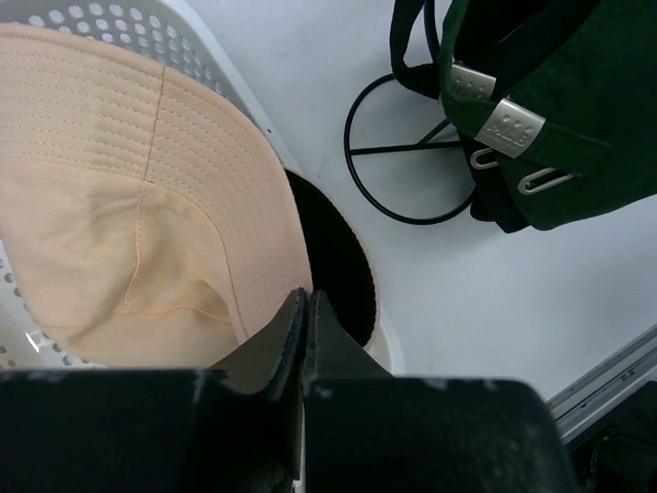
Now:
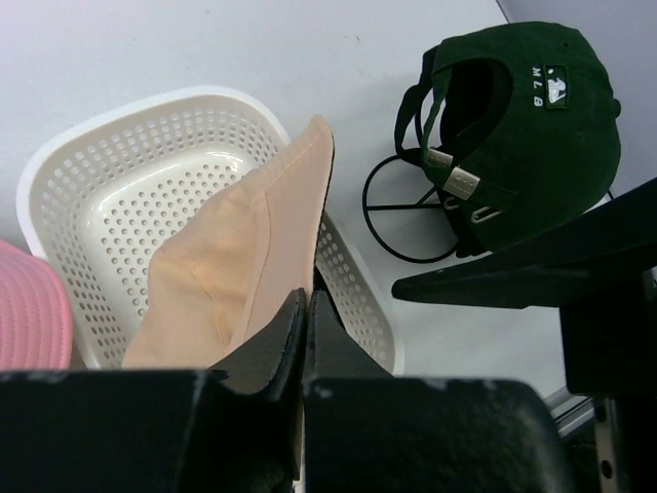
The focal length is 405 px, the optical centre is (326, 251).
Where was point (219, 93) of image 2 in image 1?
out of view
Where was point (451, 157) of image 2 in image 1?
[492, 80]
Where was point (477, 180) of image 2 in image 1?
[541, 122]
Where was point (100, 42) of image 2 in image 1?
out of view
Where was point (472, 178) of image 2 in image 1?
[532, 119]
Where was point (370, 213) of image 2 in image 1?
[354, 159]
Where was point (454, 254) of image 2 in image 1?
[467, 210]
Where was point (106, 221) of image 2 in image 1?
out of view
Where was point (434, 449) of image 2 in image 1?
on the gripper
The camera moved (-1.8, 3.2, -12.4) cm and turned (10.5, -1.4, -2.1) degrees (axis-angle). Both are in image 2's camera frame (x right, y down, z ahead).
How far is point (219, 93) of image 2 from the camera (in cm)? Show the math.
Same point in image 1: out of view, so can't triangulate
Depth by eye ≈ 38.5 cm
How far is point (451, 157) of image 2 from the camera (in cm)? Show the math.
Same point in image 1: (492, 80)
Lens distortion: small
Without the rotation = (492, 80) rotated by (-10.5, 1.4, 2.1) degrees = (499, 167)
Parallax in x = 499 - 451 = 48 px
Pixels from centre = 499 - 326 = 173 px
Depth = (focal length × move right - pixels from centre × move ahead) / parallax = (405 × (-1.8) - 173 × (-12.4)) / 48 = (-729 - (-2145.2)) / 48 = 1416.2 / 48 = 29.5 cm
